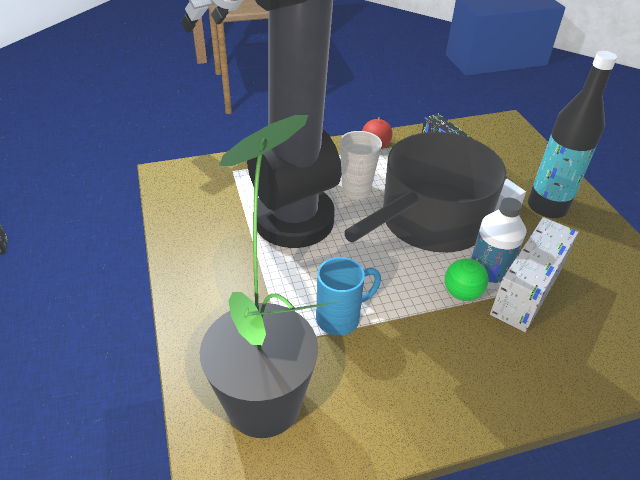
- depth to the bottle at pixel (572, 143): 957mm
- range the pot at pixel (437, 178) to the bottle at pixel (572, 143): 254mm
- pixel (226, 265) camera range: 959mm
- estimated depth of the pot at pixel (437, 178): 1119mm
